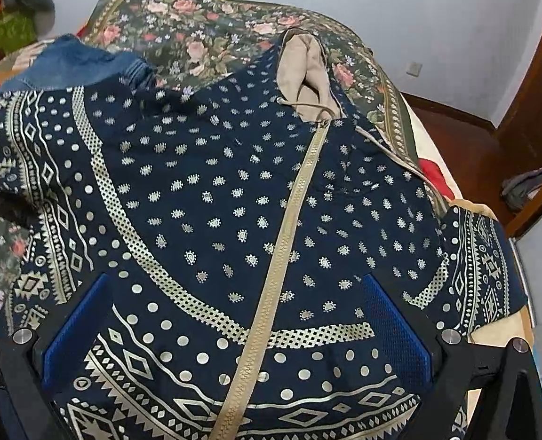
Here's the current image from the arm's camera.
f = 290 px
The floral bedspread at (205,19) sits 0.532 metres from the camera.
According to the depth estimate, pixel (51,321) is 0.067 metres from the camera.
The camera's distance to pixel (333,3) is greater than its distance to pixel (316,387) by 0.925 metres.
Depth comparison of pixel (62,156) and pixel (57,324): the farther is pixel (62,156).
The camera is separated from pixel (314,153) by 0.309 metres.
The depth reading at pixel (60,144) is 0.225 metres.
